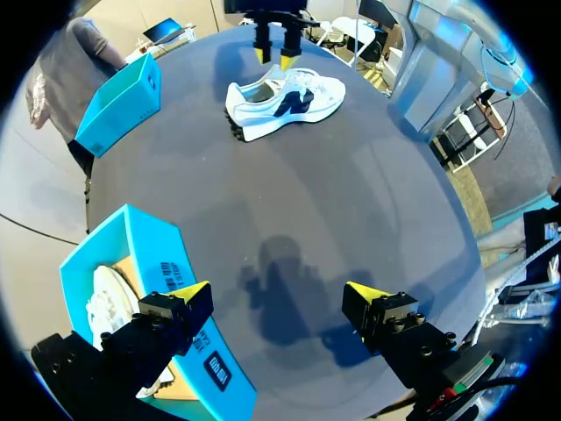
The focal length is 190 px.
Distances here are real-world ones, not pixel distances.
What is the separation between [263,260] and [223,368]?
0.198 metres

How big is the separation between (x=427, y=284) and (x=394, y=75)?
2226 millimetres

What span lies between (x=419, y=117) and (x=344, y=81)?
455 millimetres

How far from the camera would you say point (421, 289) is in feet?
0.888

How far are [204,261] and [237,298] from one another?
86 mm

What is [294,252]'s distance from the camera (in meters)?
0.304

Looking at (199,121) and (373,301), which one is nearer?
(373,301)

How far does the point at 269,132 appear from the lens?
363mm

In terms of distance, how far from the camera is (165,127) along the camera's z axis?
399 millimetres

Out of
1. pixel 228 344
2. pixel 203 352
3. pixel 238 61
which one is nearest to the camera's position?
pixel 203 352

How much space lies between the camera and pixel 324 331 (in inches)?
10.39

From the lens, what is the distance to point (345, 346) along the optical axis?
25.3 centimetres

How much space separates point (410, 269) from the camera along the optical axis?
0.284 meters

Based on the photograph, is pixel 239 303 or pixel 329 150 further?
pixel 329 150

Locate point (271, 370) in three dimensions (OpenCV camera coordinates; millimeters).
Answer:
(-14, 279, 244)

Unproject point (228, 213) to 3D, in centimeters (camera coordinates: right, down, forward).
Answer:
(-9.1, -0.2, 32.5)

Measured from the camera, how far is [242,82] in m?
0.433

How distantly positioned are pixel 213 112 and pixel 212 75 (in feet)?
0.704

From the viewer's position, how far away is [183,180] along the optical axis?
34.9 centimetres

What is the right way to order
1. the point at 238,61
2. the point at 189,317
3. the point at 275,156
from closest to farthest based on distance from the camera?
the point at 189,317 < the point at 275,156 < the point at 238,61

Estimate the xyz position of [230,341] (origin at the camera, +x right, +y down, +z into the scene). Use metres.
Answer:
(-0.086, 0.223, 0.262)

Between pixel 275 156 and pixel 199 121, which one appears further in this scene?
pixel 199 121

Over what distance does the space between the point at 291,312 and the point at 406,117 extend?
894 mm
